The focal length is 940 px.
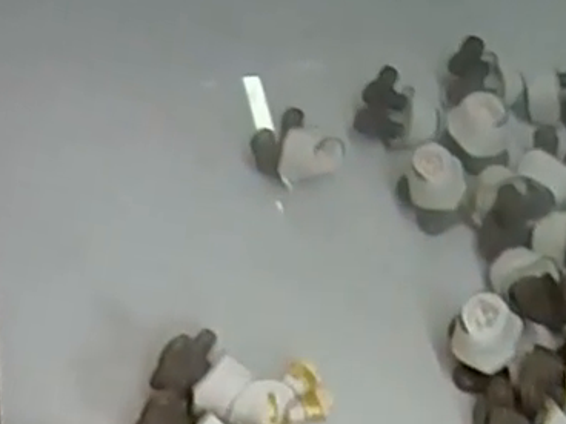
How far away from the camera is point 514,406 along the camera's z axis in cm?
28.0

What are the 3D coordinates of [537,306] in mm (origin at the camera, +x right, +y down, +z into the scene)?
(83, 31, 305)

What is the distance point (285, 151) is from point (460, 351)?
3.73 inches

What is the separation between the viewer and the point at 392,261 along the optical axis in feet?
1.102

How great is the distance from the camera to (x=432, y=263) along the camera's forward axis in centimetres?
33.0

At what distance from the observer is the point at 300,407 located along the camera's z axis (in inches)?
11.26

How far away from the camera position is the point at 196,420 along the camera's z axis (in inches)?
10.89

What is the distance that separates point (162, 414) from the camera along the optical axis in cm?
27.7

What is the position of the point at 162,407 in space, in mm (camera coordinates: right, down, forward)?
(-33, 55, 279)

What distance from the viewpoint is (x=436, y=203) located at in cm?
31.8

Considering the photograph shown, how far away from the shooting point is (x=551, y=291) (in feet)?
0.999

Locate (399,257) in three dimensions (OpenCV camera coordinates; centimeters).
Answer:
(4.1, 1.6, 33.6)

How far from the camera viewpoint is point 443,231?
0.332 m
